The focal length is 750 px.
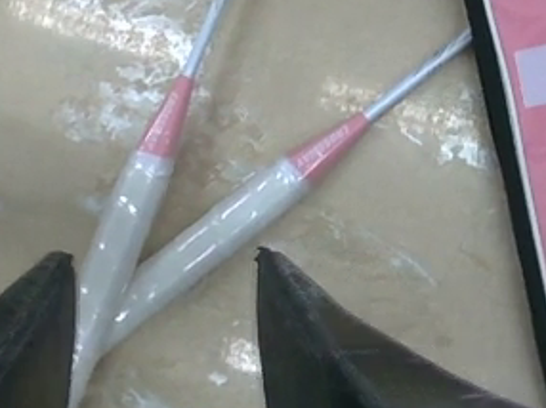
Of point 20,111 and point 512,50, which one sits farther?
point 20,111

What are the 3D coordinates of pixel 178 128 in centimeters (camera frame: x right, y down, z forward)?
(-4.9, -3.9, 38.3)

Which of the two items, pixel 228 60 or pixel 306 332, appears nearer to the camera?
pixel 306 332

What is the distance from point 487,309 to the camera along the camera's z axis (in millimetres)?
397

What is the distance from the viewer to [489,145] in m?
0.397

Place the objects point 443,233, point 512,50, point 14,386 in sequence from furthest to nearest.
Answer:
point 443,233 → point 512,50 → point 14,386

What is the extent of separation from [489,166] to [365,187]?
2.45 inches

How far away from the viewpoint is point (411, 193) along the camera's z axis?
40.2 cm

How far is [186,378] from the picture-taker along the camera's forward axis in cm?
41.5

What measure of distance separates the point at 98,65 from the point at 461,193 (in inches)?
8.29

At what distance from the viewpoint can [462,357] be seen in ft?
1.306

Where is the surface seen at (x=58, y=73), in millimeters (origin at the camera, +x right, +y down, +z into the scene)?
(-126, -77, 426)

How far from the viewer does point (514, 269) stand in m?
0.395

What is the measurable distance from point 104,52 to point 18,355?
0.358m

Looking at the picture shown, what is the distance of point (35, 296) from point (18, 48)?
13.99 inches

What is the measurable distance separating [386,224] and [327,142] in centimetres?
5.4

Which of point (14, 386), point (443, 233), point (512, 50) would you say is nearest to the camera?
point (14, 386)

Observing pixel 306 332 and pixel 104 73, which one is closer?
pixel 306 332

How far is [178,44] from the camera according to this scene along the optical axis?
1.371 feet

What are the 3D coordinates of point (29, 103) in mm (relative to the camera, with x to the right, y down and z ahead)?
(-144, -59, 428)

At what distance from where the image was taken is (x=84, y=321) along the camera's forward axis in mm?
374

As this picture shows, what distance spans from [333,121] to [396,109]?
0.033 metres

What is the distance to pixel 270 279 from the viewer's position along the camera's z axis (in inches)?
5.39
